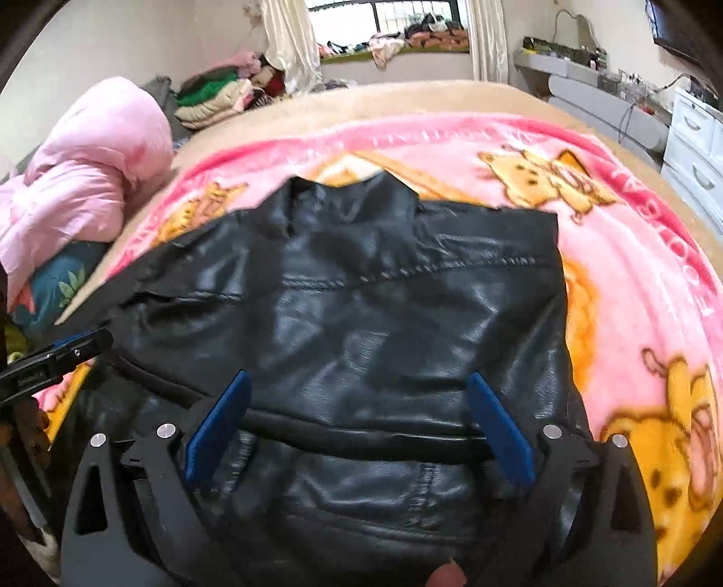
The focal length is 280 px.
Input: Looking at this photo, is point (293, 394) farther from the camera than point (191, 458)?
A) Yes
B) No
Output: A
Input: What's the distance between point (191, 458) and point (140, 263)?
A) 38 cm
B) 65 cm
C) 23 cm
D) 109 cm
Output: A
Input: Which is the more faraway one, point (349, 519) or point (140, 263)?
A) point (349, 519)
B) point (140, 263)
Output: B
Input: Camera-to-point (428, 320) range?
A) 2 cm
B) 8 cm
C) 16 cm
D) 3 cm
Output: C
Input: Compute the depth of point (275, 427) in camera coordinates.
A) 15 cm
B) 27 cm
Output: A
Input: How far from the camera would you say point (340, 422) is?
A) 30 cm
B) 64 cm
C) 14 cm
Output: C
